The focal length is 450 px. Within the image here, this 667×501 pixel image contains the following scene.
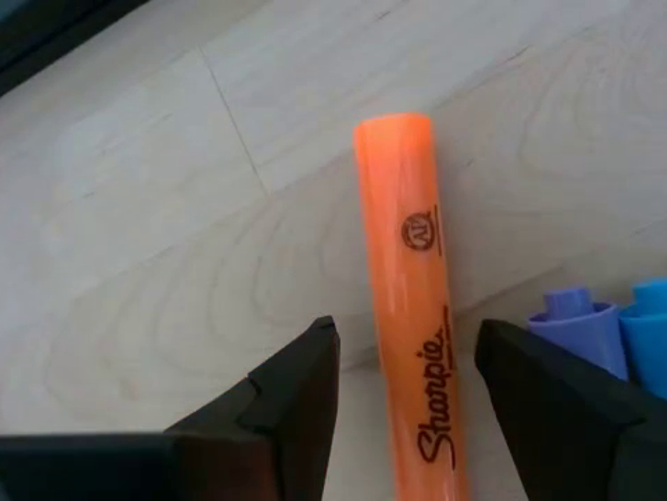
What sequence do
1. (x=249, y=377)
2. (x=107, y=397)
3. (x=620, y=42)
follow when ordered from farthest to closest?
(x=107, y=397)
(x=620, y=42)
(x=249, y=377)

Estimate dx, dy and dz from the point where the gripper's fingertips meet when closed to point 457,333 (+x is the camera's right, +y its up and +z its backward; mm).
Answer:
(12, 0, 0)

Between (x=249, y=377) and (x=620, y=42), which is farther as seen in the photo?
(x=620, y=42)

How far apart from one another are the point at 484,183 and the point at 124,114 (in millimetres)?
104

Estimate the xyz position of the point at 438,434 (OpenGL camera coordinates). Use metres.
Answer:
(0.023, -0.040, -0.095)

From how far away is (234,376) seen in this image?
4.88 inches

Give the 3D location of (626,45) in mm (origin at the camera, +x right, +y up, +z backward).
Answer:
(68, 48, -100)

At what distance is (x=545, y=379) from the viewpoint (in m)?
0.073

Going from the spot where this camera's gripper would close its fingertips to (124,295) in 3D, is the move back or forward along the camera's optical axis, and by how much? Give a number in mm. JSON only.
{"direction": "forward", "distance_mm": 25}

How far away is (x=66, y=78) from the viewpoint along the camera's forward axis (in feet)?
0.462

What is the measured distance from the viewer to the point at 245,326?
0.123m

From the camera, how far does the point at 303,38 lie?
12.1cm

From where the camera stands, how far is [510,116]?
10.7 centimetres

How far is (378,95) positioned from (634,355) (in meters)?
0.083

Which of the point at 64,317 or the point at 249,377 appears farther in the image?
the point at 64,317

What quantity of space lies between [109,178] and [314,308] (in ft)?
0.238

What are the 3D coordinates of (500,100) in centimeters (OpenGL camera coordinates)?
(4.1, 3.7, -10.7)

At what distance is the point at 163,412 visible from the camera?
129 mm

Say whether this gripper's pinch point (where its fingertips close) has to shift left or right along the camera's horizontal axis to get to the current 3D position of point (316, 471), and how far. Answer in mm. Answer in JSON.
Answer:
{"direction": "left", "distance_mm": 21}

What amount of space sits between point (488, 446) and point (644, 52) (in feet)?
0.328

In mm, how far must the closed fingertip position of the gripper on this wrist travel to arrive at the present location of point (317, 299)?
25

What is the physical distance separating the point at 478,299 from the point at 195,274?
0.251ft

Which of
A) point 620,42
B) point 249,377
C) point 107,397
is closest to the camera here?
point 249,377

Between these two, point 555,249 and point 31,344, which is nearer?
point 555,249

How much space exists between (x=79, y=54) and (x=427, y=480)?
0.495ft

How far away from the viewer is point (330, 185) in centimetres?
11.8

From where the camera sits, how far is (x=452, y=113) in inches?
4.34
